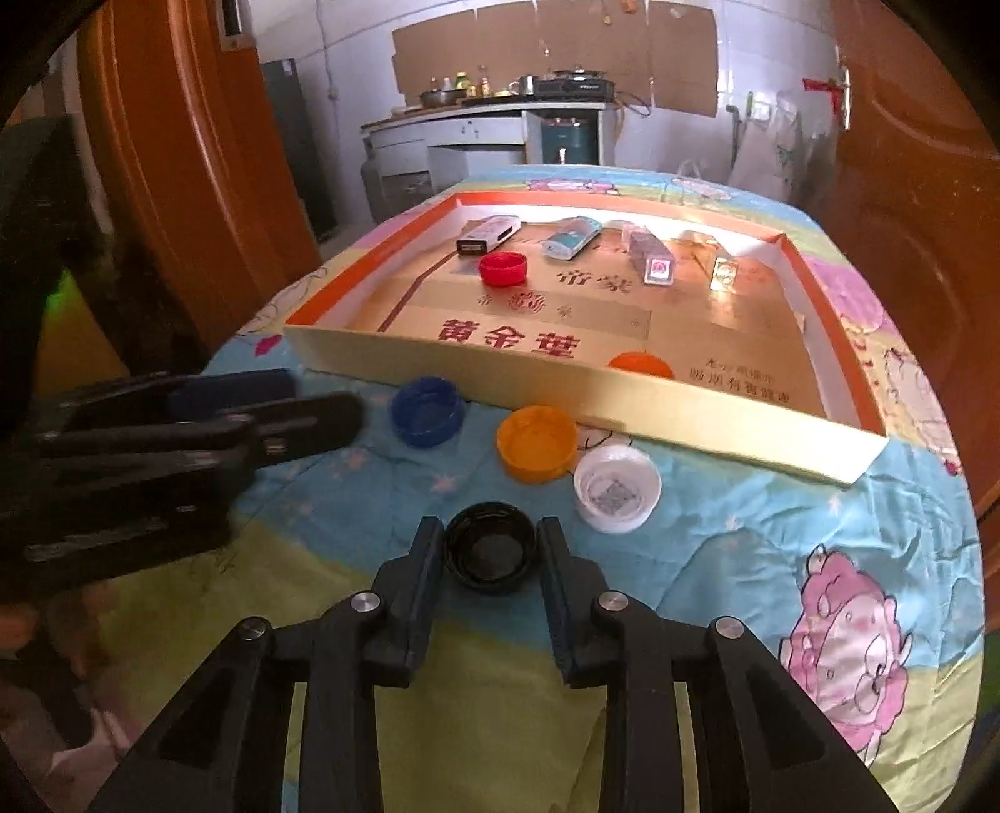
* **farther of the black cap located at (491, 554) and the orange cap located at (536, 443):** orange cap
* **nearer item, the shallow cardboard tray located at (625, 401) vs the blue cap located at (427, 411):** shallow cardboard tray
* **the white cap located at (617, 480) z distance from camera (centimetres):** 12.9
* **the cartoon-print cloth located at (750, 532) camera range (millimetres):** 114
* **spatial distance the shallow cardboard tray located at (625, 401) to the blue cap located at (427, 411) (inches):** 3.3
